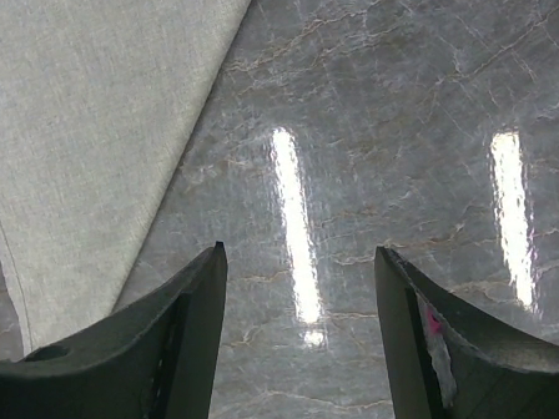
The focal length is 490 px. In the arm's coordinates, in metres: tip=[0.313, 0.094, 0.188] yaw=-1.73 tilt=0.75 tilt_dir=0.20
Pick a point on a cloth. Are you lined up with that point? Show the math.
Cloth: at (76, 14)
Spot straight below the gripper: (384, 176)
Gap right in the picture ≈ -0.224 m
Gap up in the picture ≈ 0.111 m
Picture right, in the arm's axes = (cos(yaw), sin(yaw)) = (cos(-1.73), sin(-1.73)) = (-0.159, -0.987)
Picture up, in the arm's axes = (-sin(yaw), cos(yaw)) = (0.987, -0.159)
Move = gap right * picture right + gap up * picture up = -0.224 * (-0.159, -0.987) + 0.111 * (0.987, -0.159) = (0.145, 0.203) m
Goal = tip + move = (0.313, 0.094) + (0.145, 0.203) = (0.458, 0.297) m
Distance to move = sqrt(0.145^2 + 0.203^2) = 0.249 m
Lined up (within 0.02 m)? 0.249 >= 0.02, so no
